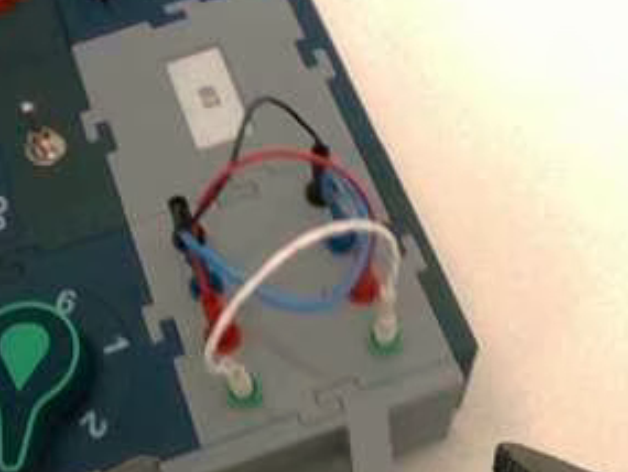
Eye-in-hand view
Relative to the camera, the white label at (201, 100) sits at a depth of 413 mm.
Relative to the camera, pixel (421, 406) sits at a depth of 343 mm.
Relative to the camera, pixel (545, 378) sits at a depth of 430 mm.
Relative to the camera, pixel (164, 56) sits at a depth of 425 mm.
